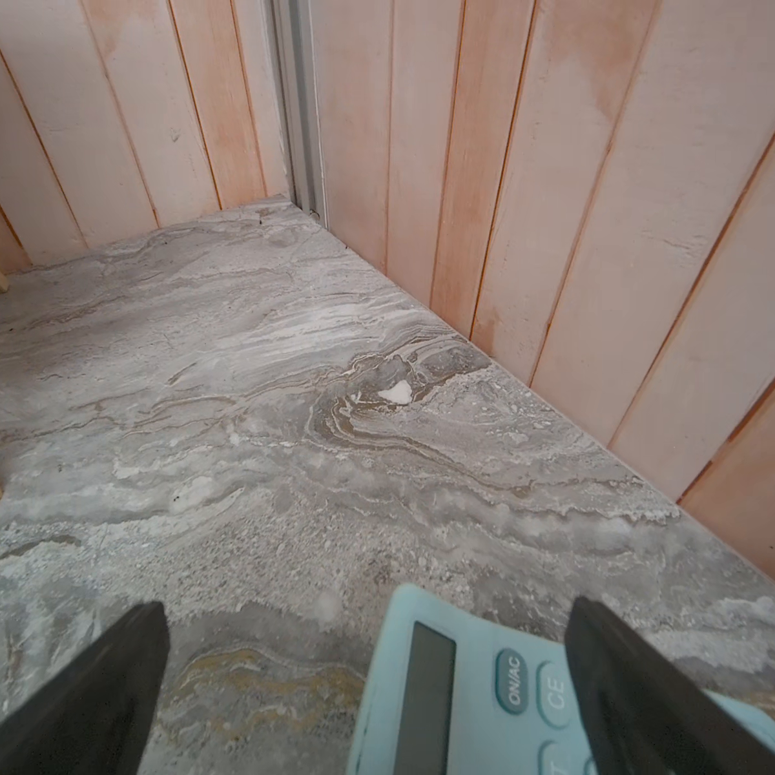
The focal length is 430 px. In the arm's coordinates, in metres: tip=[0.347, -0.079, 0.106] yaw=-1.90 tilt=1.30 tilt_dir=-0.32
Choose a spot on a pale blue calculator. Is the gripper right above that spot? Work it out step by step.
Pale blue calculator: pixel (446, 698)
Spot straight below the gripper: (383, 704)
Gap right in the image ≈ 0.020 m
Gap up in the image ≈ 0.003 m
Image right, in the arm's axes = (cos(yaw), sin(yaw)) = (cos(-1.90), sin(-1.90)) = (-0.323, -0.946)
Image up, in the arm's axes = (-sin(yaw), cos(yaw)) = (0.946, -0.323)
Move = gap right · image right + gap up · image up = 0.020 · (-0.323, -0.946) + 0.003 · (0.946, -0.323) = (-0.004, -0.020) m
Target = tip + move = (0.347, -0.079) + (-0.004, -0.020) = (0.343, -0.099) m
Length of the move = √((-0.004)² + (-0.020)²) = 0.02040 m
Lined up (within 0.02 m)? 0.02040 ≥ 0.02, so no
